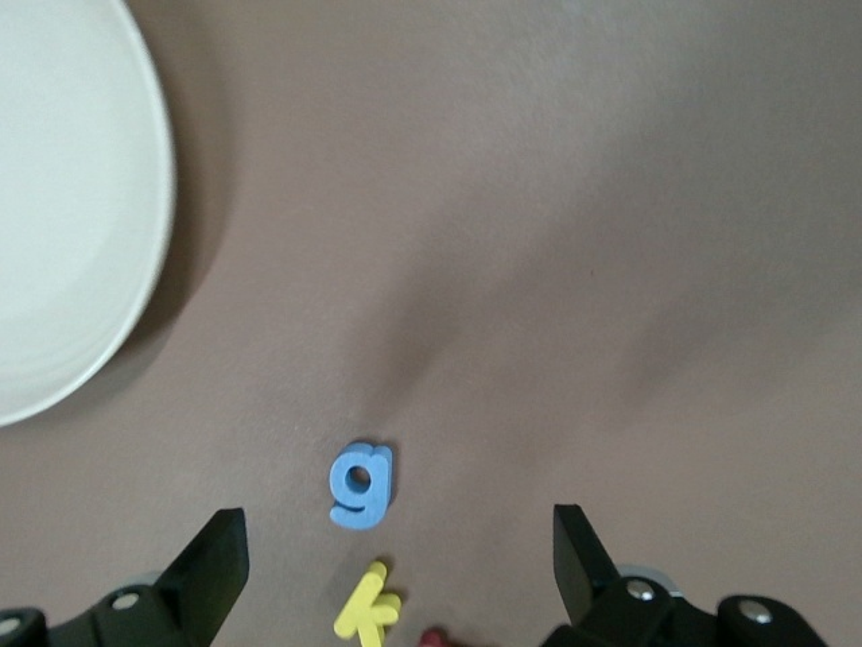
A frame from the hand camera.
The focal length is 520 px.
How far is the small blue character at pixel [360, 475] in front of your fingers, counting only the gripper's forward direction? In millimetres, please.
Approx. 45 mm.

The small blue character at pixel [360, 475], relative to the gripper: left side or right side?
Left, judging by the image.

